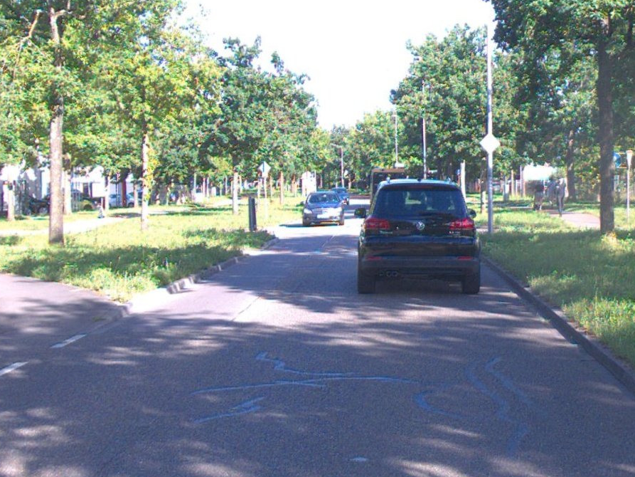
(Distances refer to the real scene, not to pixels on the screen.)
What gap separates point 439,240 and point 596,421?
8522 millimetres

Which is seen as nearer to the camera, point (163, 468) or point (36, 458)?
point (163, 468)

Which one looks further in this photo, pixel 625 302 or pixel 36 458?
pixel 625 302

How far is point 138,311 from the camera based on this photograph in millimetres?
15745

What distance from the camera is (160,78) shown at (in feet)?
114

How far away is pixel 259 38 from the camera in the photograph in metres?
61.9

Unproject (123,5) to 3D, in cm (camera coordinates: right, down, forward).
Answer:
(-446, -515, 2703)

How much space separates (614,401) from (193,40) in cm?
2870

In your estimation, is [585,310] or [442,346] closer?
[442,346]

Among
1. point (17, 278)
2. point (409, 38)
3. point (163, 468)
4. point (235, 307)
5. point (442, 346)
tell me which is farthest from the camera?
point (409, 38)

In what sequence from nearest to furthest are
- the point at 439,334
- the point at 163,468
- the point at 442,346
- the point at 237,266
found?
the point at 163,468
the point at 442,346
the point at 439,334
the point at 237,266

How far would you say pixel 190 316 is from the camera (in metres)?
14.9

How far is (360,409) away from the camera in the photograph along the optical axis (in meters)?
8.19

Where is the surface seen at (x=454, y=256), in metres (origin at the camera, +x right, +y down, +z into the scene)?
(1.93, 0.25, 16.10)

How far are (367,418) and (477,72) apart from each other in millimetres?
57386

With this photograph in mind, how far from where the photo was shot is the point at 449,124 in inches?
2114

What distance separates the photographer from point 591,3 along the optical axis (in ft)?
67.4

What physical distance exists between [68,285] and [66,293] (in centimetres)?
151

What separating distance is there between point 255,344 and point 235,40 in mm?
49504

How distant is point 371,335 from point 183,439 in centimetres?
524

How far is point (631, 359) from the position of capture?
31.6 ft

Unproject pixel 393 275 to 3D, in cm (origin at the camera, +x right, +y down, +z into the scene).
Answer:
(107, 51, 1630)

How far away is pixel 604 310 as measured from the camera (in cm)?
1251
